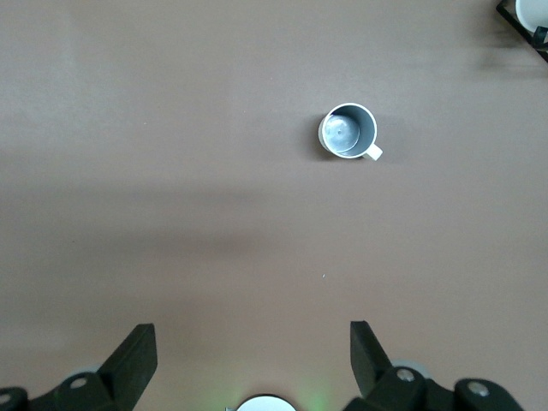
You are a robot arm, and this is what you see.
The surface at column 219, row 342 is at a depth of 685 mm.
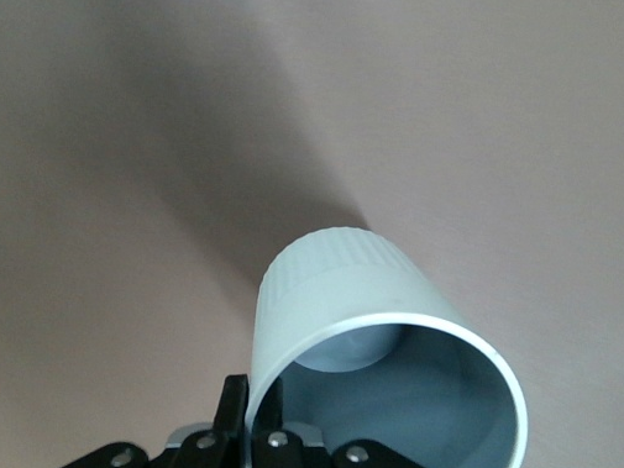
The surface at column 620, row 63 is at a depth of 252 mm.
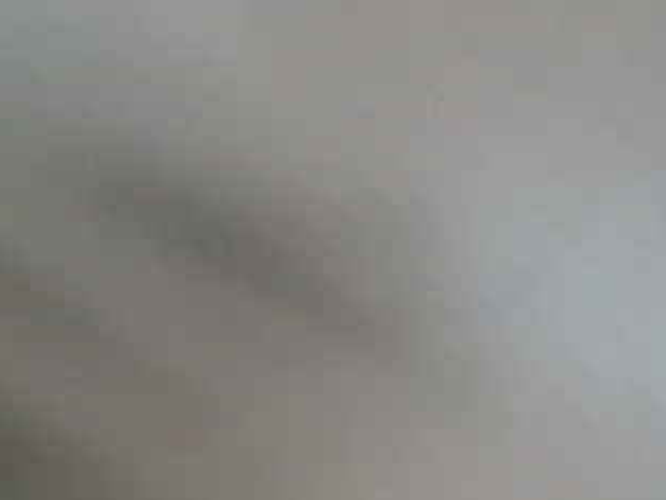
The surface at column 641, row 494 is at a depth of 423 mm.
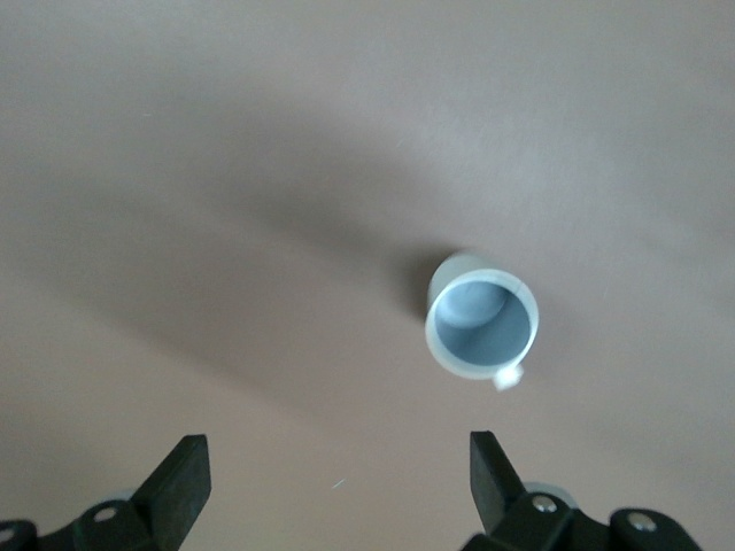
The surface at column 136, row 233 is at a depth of 448 mm.
